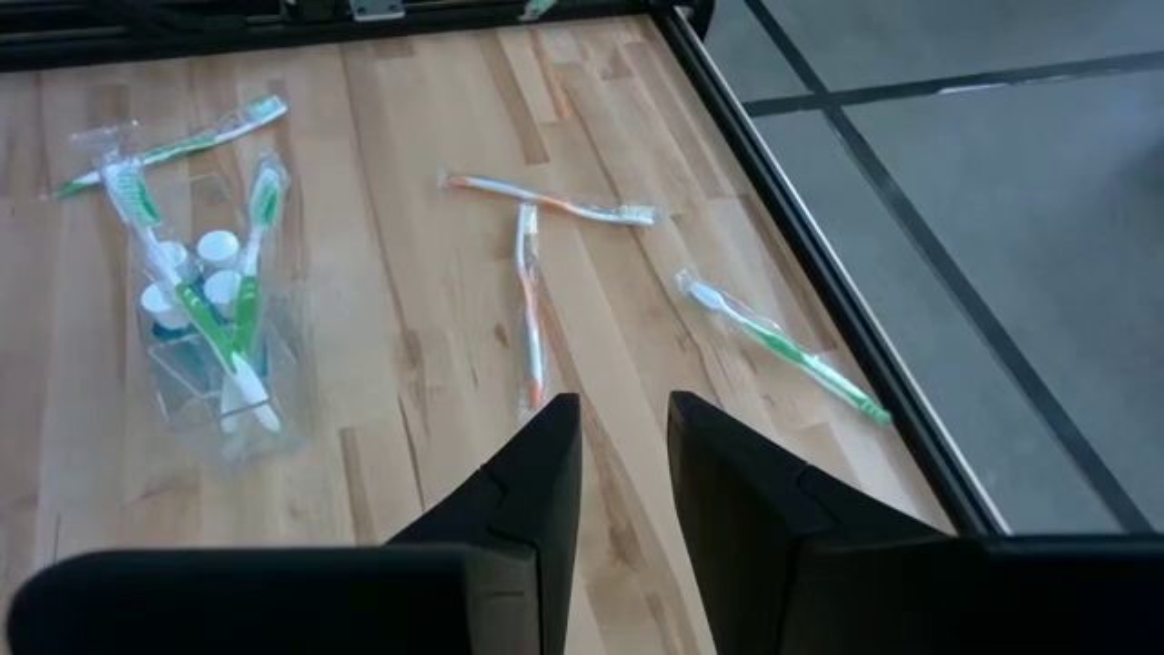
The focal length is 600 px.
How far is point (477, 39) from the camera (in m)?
0.63
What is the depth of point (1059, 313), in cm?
166.8
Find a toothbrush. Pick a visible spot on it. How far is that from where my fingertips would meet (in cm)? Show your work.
Where the fingertips would meet: at (635, 425), depth ~ 10.9 cm
Toothbrush: at (713, 299), depth ~ 49.1 cm
Forward = object depth - fingertip depth = 49.1 - 10.9 = 38.2 cm
Right of the fingertips ~ 10.2 cm
Down from the fingertips ~ -3.9 cm
Straight-line distance = sqrt(forward**2 + right**2 + down**2) = sqrt(38.2**2 + 10.2**2 + (-3.9)**2) = 39.7 cm
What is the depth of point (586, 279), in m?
0.50
